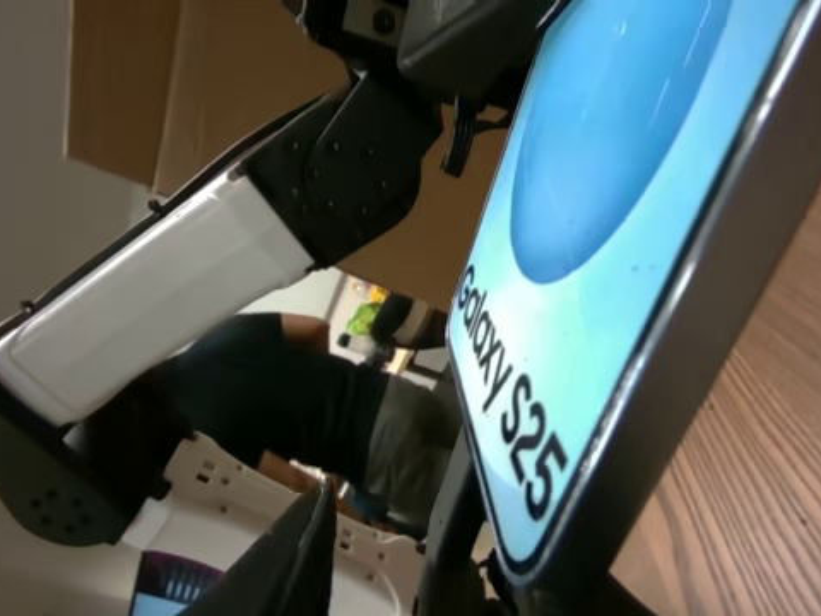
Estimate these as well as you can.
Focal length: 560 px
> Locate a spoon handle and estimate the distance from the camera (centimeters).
Not visible
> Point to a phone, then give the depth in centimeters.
(630,225), 5.2 cm
